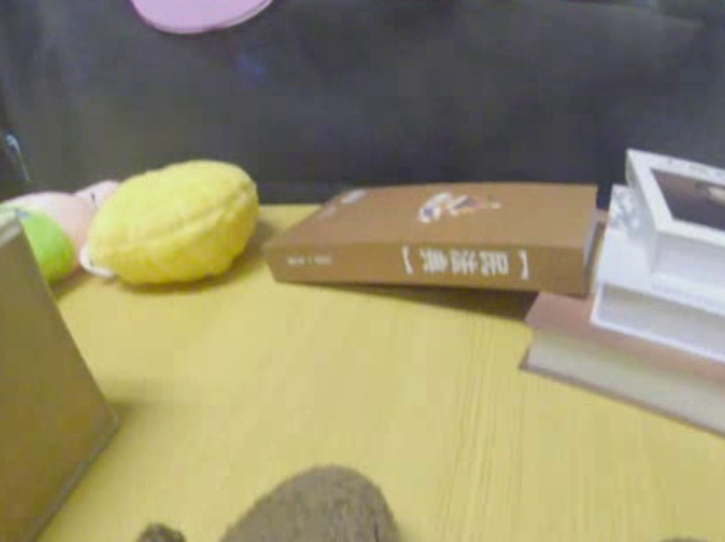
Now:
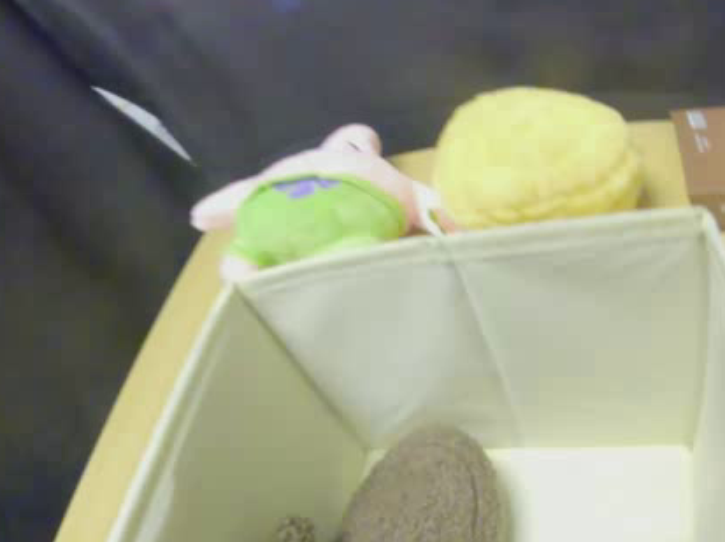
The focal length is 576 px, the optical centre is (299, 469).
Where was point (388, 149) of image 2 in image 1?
hidden
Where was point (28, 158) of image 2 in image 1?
out of view
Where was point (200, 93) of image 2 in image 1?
[48, 132]
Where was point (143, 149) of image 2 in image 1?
out of view
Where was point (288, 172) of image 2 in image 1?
[12, 203]
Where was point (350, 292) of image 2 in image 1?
out of view
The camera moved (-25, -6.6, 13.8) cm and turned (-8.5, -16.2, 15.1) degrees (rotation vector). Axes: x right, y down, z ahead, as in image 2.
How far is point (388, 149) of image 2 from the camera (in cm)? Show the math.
Same point in image 1: hidden, so can't triangulate
Depth by eye ≈ 69.1 cm
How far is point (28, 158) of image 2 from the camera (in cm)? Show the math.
Same point in image 1: out of view, so can't triangulate
Depth by eye ≈ 55.0 cm
